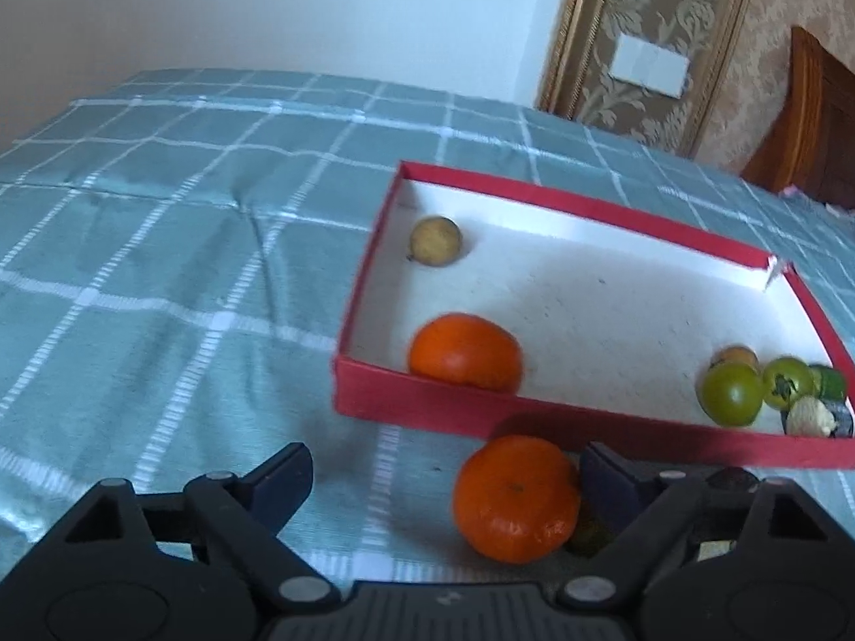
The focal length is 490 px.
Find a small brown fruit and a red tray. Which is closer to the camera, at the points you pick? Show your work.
Small brown fruit: pixel (437, 240), depth ≈ 26.5 cm
Red tray: pixel (455, 406), depth ≈ 18.1 cm
Depths: 18.1 < 26.5
Closer to the camera: red tray
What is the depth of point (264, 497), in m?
0.111
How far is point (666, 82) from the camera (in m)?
0.798
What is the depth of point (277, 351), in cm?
21.2
